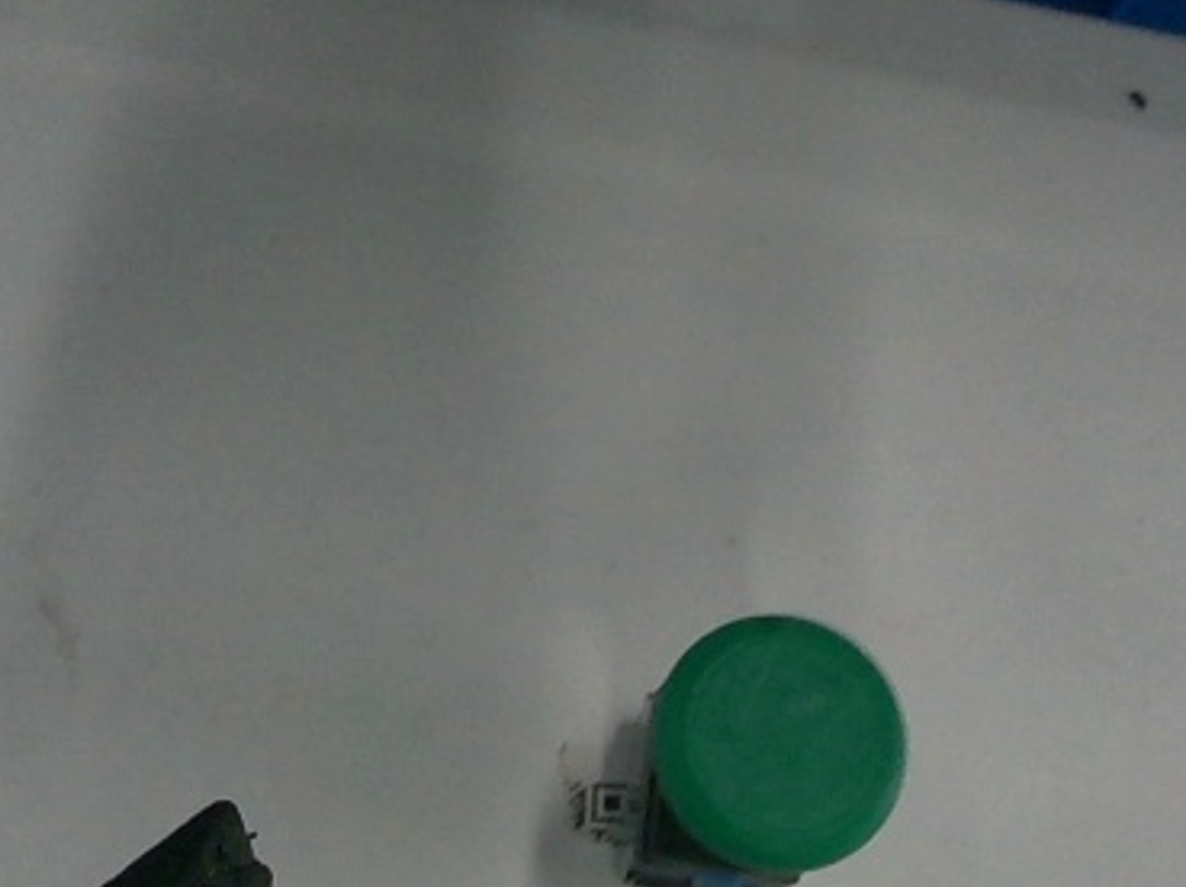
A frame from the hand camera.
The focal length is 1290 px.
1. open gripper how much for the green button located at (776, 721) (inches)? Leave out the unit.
1.4
